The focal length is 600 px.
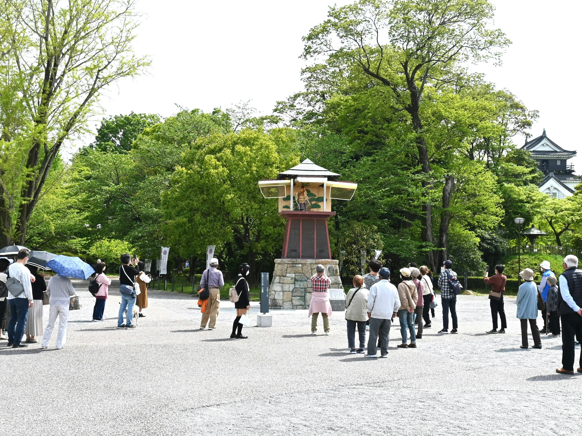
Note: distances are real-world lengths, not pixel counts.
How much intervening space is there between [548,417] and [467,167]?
32826 mm

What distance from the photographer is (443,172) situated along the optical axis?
1438 inches

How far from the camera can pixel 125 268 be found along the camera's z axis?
571 inches

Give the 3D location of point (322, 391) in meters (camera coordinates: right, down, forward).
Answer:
(0.38, 2.11, 7.32)

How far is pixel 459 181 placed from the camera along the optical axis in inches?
1536

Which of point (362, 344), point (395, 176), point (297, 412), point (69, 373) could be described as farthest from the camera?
point (395, 176)

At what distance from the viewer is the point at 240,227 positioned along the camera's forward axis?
35.8 metres

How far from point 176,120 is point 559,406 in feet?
126

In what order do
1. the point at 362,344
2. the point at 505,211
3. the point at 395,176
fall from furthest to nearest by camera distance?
the point at 505,211 > the point at 395,176 > the point at 362,344

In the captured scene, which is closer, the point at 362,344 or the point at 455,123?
the point at 362,344

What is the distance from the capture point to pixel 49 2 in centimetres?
2733

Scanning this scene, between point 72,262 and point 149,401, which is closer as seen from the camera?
point 149,401

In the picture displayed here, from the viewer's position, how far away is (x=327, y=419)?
5.95 metres

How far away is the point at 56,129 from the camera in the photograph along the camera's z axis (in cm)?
2710

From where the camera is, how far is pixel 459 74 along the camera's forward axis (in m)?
40.2

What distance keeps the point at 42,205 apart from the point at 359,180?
63.2 feet

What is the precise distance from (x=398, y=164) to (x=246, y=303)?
26.6 m

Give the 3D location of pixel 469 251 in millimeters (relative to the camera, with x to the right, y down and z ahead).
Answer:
(11675, 2215, 39140)

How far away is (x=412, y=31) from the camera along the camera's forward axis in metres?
34.9

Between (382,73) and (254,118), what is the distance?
1120cm

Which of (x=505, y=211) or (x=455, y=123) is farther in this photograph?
(x=505, y=211)

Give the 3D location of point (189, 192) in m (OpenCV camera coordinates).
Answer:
(-5.47, -1.36, 32.67)

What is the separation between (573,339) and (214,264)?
757 cm
